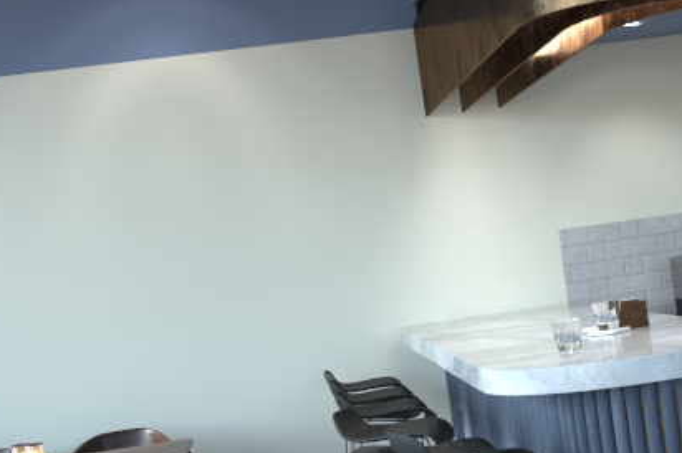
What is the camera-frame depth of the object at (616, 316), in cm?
549.7
